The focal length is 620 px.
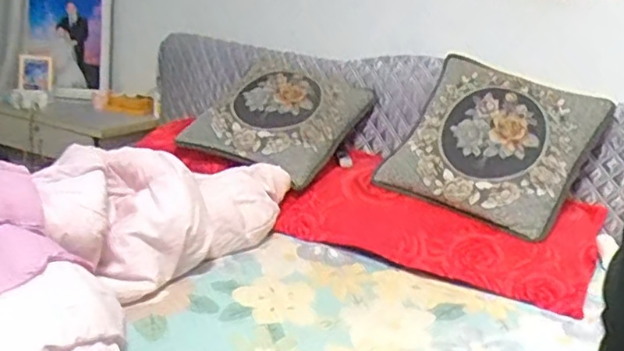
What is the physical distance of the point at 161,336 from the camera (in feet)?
3.365

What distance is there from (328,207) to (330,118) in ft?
0.891

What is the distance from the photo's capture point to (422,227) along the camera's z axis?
1.414 metres

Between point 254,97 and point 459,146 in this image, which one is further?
point 254,97

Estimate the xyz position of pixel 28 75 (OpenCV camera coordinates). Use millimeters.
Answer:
(-1054, -373, 2316)

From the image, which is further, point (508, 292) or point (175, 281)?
point (508, 292)

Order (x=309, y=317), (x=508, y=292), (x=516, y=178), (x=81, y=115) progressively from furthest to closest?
(x=81, y=115), (x=516, y=178), (x=508, y=292), (x=309, y=317)

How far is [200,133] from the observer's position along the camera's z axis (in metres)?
1.637

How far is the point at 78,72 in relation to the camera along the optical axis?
2331mm

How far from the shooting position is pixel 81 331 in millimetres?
797

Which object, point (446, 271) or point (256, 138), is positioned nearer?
point (446, 271)

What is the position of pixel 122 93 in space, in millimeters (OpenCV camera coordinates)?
(-719, -309, 2360)

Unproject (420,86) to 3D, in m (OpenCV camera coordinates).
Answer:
(0.302, -0.246, 1.729)

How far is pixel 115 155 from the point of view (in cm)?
124.4

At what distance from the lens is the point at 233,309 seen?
1.124 m

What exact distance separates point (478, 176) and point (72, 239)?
885 mm

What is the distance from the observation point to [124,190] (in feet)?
4.046

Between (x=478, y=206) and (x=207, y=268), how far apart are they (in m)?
0.614

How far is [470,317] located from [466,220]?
27.6cm

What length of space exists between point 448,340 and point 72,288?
25.30 inches

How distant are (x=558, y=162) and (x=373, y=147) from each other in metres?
0.500

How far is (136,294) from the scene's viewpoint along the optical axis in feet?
3.628

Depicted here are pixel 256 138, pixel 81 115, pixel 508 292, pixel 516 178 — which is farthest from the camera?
pixel 81 115
